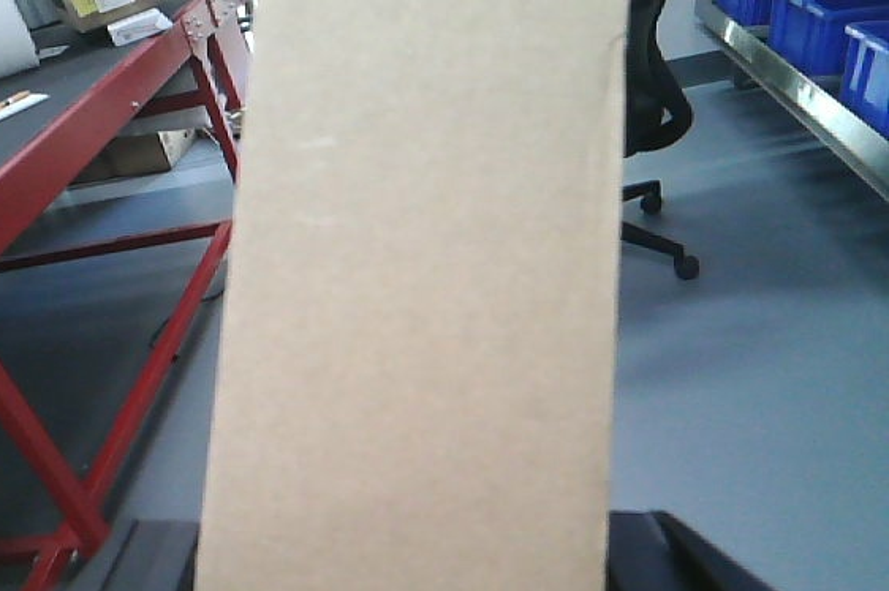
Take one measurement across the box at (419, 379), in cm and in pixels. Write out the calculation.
True size ≈ 4.6 cm
Opposite edges: (218, 370), (612, 388)
Size in pixels = √((612 − 218)² + (388 − 370)²) = 394 px
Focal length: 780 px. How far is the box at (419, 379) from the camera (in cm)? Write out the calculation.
Distance from the camera = focal length × true size ÷ size in pixels = 780 × 4.6 ÷ 394 = 9.1 cm
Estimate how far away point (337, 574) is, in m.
0.087
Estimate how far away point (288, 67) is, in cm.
9.8
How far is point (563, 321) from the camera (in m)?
0.090
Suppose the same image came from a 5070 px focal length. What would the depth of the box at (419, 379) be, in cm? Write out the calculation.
Distance from the camera = focal length × true size ÷ size in pixels = 5070 × 4.6 ÷ 394 = 59.2 cm
